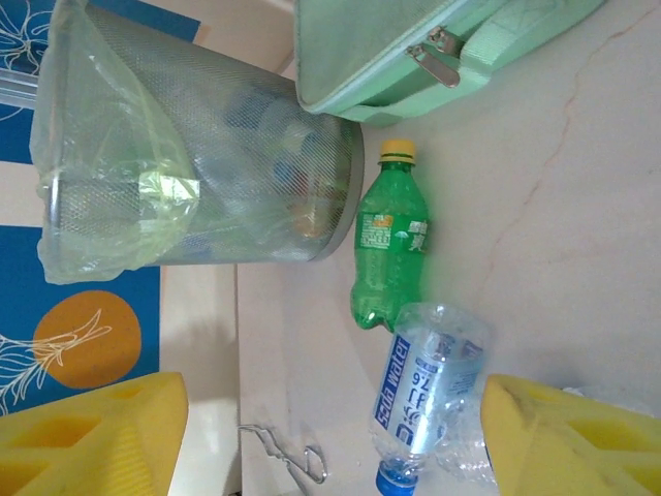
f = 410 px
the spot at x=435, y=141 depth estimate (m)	0.354
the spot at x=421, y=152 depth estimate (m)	0.367
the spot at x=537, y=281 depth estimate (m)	0.270
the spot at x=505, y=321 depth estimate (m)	0.288
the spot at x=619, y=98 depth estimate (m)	0.233
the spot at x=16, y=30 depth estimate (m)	0.576
